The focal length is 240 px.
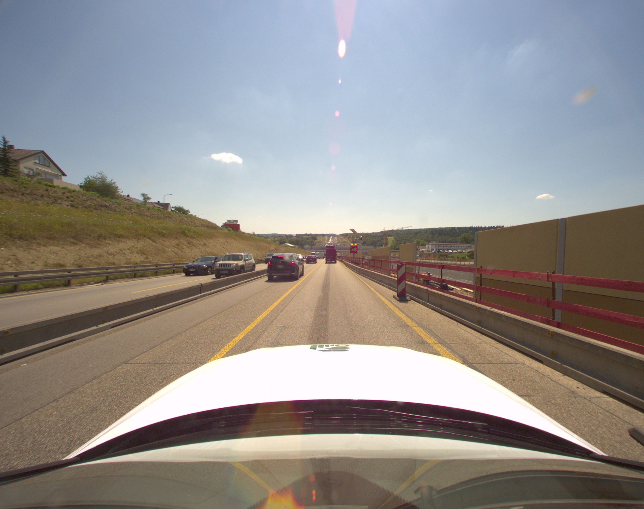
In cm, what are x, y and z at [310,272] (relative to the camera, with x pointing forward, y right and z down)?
(2038, -131, 164)

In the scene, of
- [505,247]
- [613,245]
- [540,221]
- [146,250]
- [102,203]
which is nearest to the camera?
[613,245]

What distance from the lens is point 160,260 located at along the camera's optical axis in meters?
25.0

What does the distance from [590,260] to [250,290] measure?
12.0 meters

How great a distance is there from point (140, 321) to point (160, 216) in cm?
5528

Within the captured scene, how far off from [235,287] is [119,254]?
55.9 feet

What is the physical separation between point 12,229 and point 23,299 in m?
11.5

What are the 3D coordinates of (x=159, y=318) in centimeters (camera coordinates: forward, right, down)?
(595, -412, 159)

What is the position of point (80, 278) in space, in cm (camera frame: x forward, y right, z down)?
(1229, -1254, 127)

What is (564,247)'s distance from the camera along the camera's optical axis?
8389mm

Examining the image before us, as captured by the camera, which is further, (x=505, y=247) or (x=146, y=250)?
(x=146, y=250)

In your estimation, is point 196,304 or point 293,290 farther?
point 293,290

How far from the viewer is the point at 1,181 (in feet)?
91.5

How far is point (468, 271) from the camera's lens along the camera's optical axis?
22.7ft

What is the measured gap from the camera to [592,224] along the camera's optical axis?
7.49 m

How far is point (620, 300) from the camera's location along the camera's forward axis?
6724mm

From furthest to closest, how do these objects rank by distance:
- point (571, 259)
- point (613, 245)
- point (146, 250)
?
point (146, 250) > point (571, 259) > point (613, 245)

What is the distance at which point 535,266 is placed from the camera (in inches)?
376

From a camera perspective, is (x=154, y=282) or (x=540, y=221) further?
(x=154, y=282)

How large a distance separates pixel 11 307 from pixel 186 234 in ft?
109

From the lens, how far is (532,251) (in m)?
9.72

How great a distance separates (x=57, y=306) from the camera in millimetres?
7392

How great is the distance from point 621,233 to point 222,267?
18.0m
